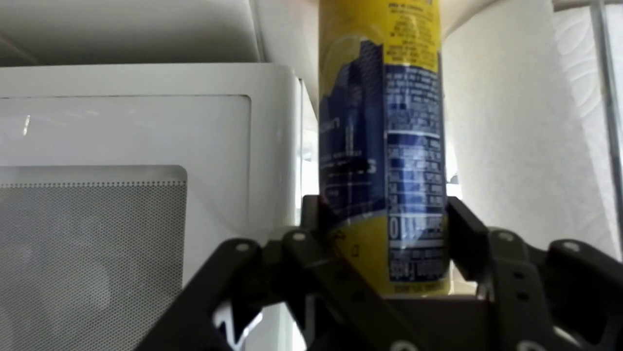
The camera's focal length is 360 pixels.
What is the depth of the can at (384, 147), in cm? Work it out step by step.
Physical size ≈ 5.1 cm
Edge pixels: (319, 150), (444, 145)
Apparent size = √((444 - 319)² + (150 - 145)²) = 125 px
Distance from the camera = focal length · physical size / apparent size = 360 · 5.1 / 125 = 14.7 cm
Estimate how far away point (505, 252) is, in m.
0.112
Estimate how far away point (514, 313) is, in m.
0.079
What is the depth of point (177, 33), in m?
0.208
